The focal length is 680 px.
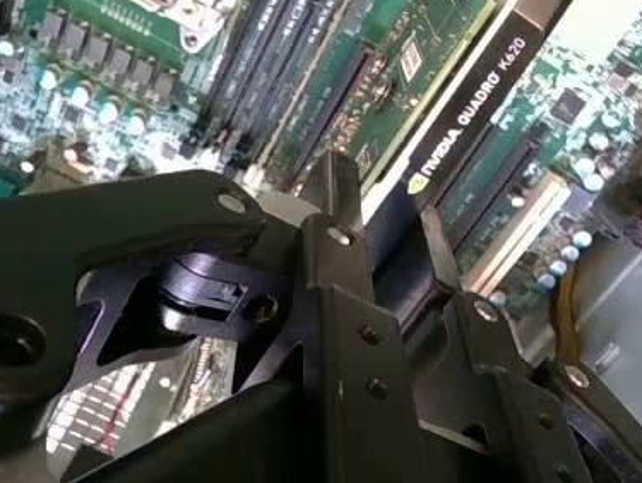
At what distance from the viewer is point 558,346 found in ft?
0.976

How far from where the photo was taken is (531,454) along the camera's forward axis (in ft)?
0.276

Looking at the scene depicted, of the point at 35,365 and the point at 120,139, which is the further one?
the point at 120,139

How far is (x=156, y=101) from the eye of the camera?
301mm

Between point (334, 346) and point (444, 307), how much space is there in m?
0.047

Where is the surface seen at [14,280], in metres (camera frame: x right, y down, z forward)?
(-0.033, 0.004, 0.074)

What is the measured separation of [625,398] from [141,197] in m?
0.223

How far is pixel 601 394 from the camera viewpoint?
119 millimetres

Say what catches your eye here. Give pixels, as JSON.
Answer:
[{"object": "gpu", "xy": [476, 84]}]

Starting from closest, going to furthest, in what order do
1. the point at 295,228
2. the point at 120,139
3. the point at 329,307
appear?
the point at 329,307 < the point at 295,228 < the point at 120,139

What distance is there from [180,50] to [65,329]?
0.238 metres

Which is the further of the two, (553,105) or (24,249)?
(553,105)

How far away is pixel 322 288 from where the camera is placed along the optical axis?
98mm

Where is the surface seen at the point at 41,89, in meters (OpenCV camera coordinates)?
(-0.124, -0.068, 0.304)

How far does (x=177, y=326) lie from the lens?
11.1cm

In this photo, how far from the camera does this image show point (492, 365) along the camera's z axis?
11.0cm

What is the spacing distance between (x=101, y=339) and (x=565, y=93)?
23.7cm

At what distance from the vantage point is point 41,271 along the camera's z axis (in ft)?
0.253
